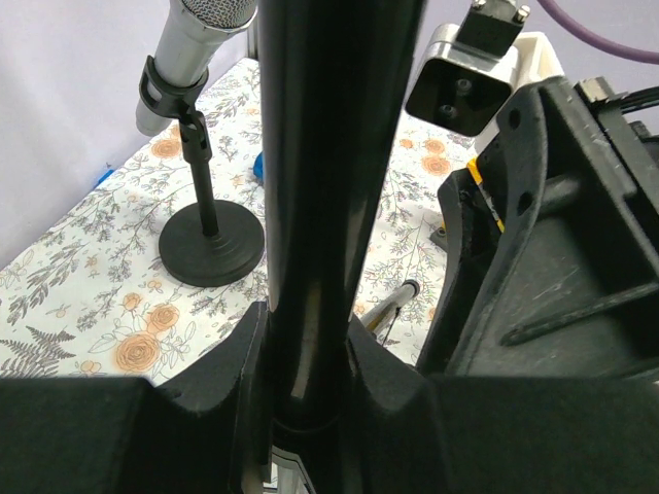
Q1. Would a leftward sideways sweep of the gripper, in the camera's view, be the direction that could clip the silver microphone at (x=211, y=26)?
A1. yes

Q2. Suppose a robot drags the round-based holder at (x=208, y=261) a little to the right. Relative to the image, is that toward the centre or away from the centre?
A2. toward the centre

